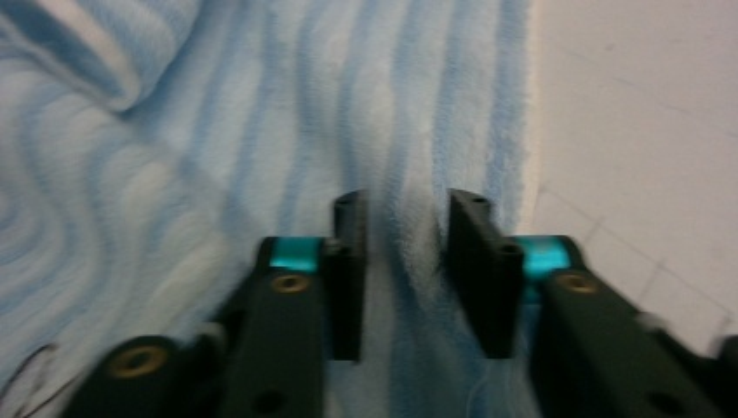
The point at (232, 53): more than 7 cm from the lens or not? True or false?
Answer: true
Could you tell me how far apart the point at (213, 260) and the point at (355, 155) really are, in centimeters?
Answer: 4.9 cm
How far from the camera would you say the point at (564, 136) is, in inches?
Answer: 5.2 in
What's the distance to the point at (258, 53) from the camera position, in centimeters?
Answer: 14.8 cm
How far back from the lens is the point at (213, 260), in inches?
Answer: 3.9 in
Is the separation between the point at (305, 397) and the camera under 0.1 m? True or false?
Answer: true
